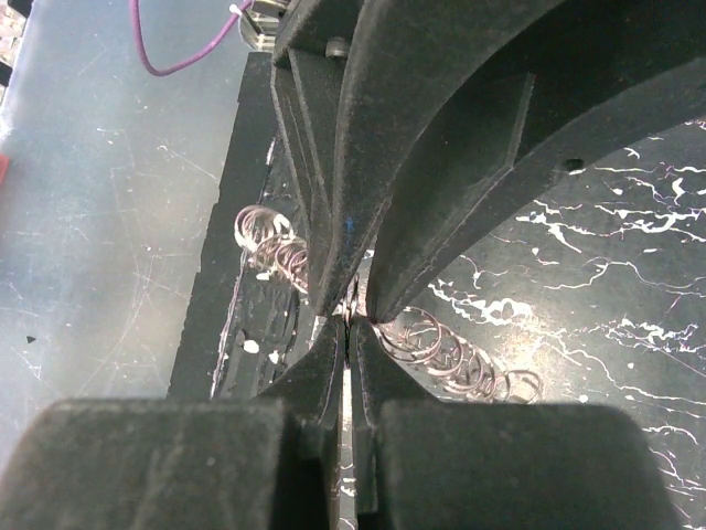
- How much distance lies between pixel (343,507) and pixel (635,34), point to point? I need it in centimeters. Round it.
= 11
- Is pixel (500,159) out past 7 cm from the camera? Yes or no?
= yes
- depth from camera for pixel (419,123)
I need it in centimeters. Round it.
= 8
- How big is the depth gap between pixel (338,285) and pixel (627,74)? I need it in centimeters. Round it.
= 5
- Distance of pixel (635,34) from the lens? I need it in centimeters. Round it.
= 7
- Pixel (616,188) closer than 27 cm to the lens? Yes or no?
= no
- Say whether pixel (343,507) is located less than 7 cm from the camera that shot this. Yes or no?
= no
